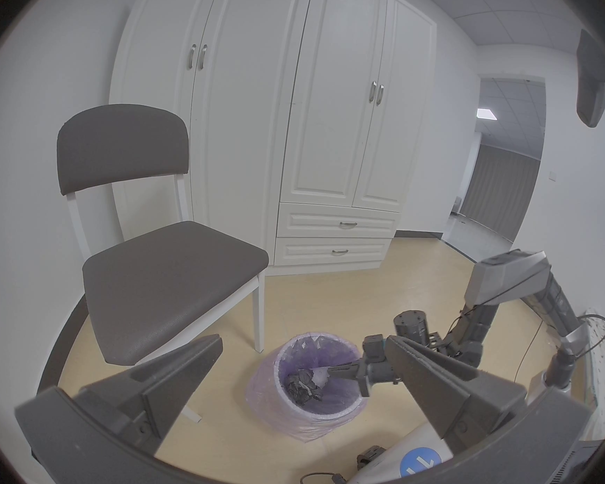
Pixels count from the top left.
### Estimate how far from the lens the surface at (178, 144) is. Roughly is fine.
That's 445 millimetres.

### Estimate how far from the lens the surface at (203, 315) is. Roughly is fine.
That's 301 millimetres.

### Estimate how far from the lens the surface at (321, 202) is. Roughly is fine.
That's 899 millimetres.

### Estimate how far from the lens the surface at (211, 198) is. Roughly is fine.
That's 738 millimetres.

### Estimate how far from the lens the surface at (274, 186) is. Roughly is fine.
That's 798 millimetres.

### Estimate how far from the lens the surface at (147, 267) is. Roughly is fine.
That's 305 millimetres.

